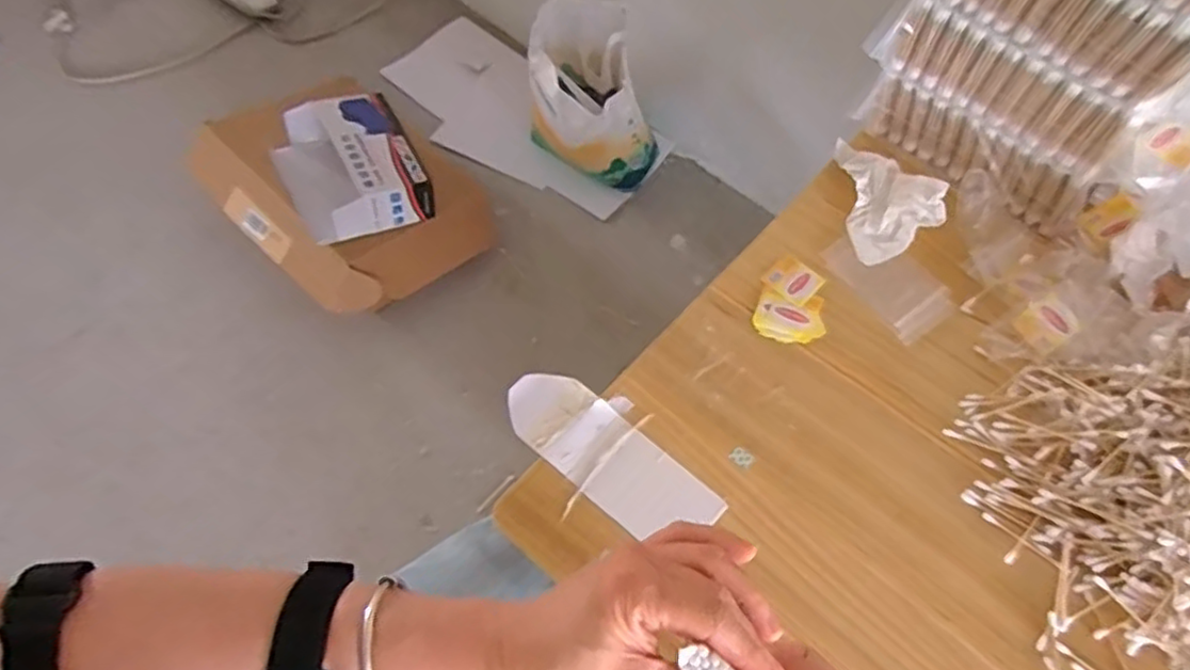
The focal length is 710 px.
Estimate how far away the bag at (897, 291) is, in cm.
66.9
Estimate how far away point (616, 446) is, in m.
0.559
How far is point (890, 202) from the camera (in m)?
0.665
